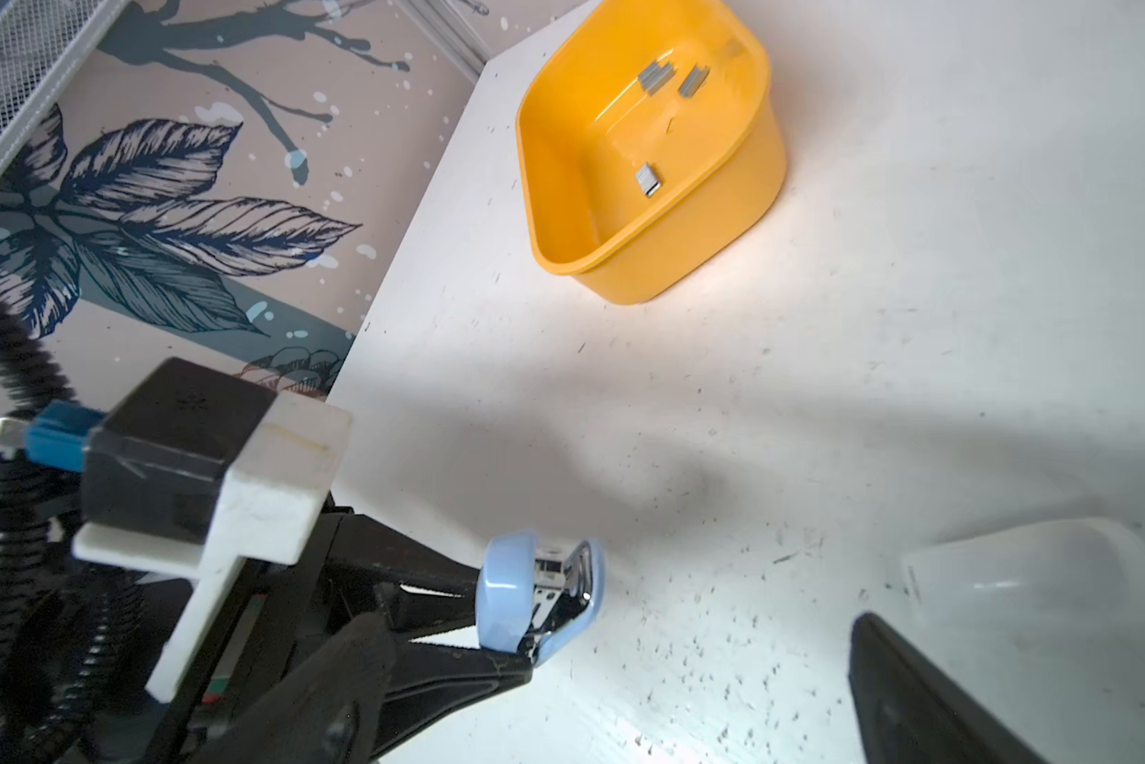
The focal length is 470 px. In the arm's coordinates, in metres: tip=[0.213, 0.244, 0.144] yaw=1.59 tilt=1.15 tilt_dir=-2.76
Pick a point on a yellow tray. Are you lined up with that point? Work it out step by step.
Yellow tray: at (621, 239)
Spot straight below the gripper: (816, 655)
Error right in the picture ≈ -0.038 m
Error up in the picture ≈ 0.177 m
Picture right, in the arm's axes = (cos(yaw), sin(yaw)) = (cos(1.59), sin(1.59)) = (-0.019, 1.000)
Picture up, in the arm's axes = (-sin(yaw), cos(yaw)) = (-1.000, -0.019)
Move = error right × picture right + error up × picture up = -0.038 × (-0.019, 1.000) + 0.177 × (-1.000, -0.019) = (-0.176, -0.041) m
Target = tip + move = (0.213, 0.244) + (-0.176, -0.041) = (0.037, 0.203) m
Length of the move = √((-0.176)² + (-0.041)²) = 0.181 m
Lined up (within 0.02 m)? 0.181 ≥ 0.02, so no
